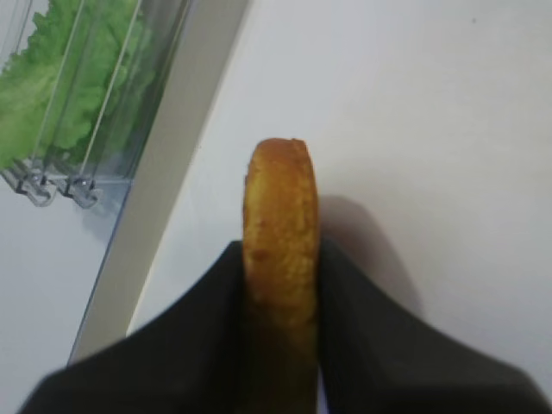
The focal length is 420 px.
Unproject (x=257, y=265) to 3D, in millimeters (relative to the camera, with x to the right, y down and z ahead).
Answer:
(-5, 19, 103)

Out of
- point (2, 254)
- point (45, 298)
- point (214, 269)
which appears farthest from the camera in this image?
point (2, 254)

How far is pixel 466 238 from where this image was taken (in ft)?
0.474

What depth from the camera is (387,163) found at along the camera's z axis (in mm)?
162

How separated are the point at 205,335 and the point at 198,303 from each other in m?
0.013

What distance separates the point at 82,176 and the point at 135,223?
3.7 cm

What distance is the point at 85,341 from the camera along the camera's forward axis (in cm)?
23.6

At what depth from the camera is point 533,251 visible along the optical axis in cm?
13.3

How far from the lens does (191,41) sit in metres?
0.202

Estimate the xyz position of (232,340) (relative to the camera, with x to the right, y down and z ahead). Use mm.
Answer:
(-9, 30, 83)

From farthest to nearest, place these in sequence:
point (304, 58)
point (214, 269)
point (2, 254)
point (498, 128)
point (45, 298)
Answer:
point (2, 254) → point (45, 298) → point (304, 58) → point (498, 128) → point (214, 269)

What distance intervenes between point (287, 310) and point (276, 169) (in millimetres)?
36

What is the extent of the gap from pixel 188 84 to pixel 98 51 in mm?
42

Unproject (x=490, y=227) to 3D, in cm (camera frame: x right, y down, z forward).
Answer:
(7.0, 1.3, 14.0)

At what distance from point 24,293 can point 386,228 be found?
29.6cm

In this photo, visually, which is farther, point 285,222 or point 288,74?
point 288,74

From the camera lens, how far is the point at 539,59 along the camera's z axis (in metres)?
0.135

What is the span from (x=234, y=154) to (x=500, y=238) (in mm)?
122

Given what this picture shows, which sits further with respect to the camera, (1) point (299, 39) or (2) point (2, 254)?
(2) point (2, 254)

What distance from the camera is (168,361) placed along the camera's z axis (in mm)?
60

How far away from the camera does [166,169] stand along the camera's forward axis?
221 millimetres

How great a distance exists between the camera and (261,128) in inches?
7.84

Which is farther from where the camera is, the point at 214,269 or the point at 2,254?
the point at 2,254
